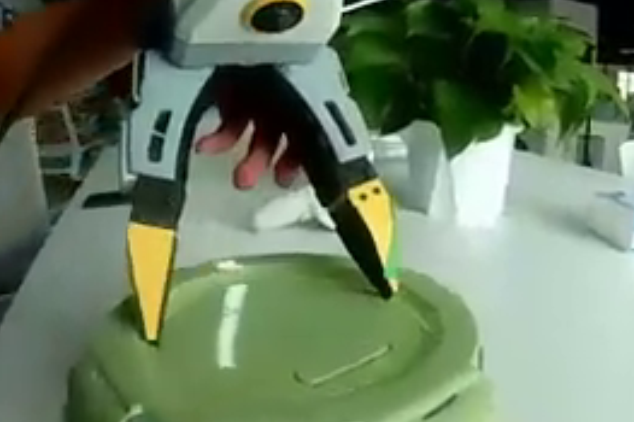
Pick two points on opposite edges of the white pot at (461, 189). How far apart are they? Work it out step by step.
Real span ≈ 13.3 cm
Edge pixels: (411, 172), (507, 177)
Apparent span = √((507 − 411)² + (177 − 172)²) = 96 px
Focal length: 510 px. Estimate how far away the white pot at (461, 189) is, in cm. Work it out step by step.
Distance = focal length × real span ÷ apparent span = 510 × 13.3 ÷ 96 = 70.7 cm
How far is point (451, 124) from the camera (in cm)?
56.7
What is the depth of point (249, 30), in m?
0.199
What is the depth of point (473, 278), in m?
0.477
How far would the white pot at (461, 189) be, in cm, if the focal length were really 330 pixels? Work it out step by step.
Distance = focal length × real span ÷ apparent span = 330 × 13.3 ÷ 96 = 45.7 cm
